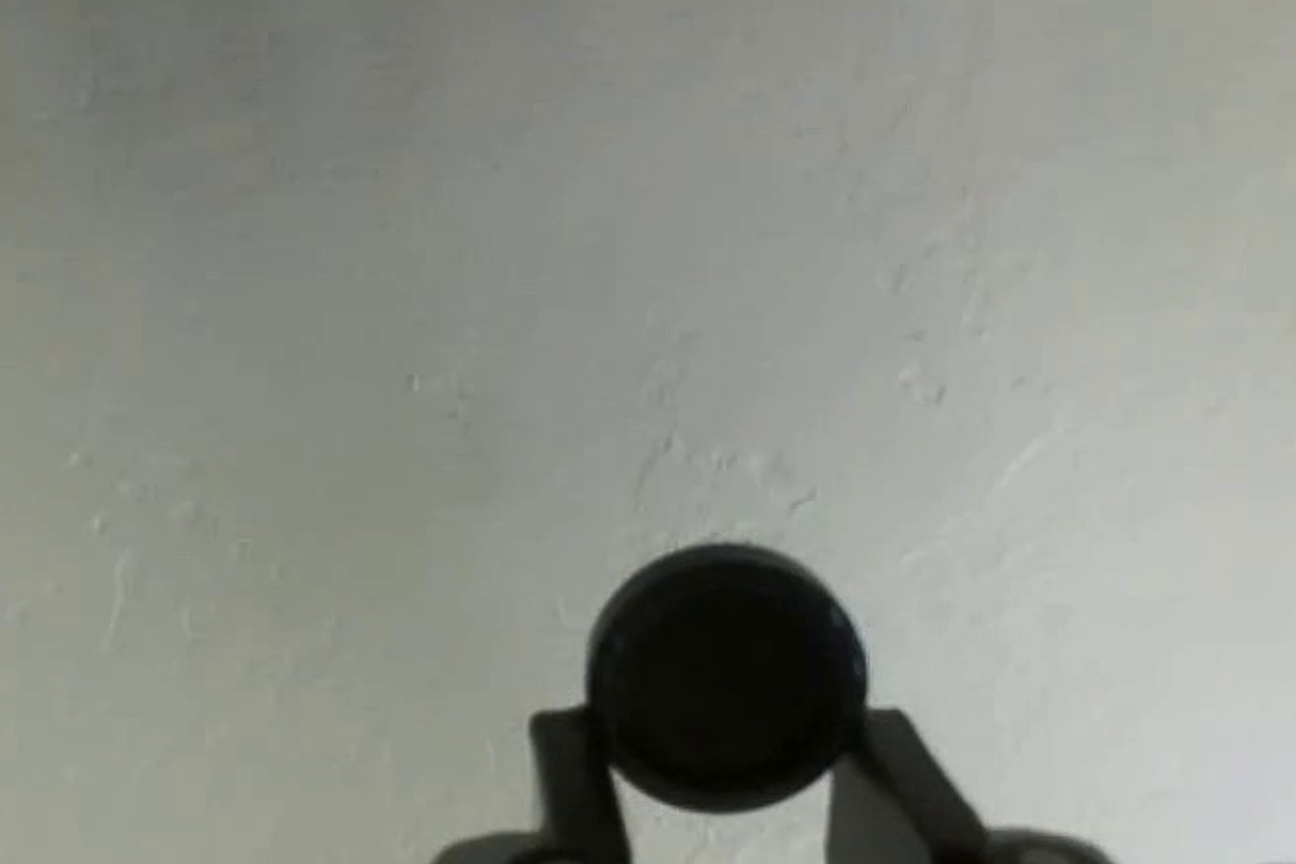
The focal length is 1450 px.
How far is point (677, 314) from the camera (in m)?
0.360
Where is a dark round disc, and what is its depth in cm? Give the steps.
Position in the image: (724, 644)
Edge pixels: (680, 553), (772, 801)
Size in pixels = sqrt((772 - 680)^2 + (801 - 553)^2) = 265 px
Physical size ≈ 3.1 cm
Distance from the camera = focal length * physical size / size in pixels = 1450 * 3.1 / 265 = 17.0 cm
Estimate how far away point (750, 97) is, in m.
0.366
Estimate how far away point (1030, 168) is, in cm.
36.8
